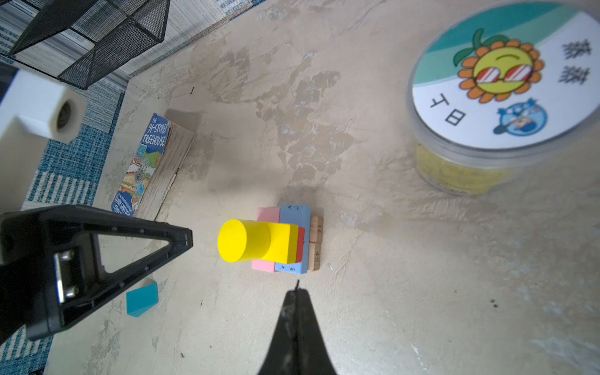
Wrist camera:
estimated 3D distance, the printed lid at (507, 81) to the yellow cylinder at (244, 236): 6.7 inches
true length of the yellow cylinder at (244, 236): 1.6 inches
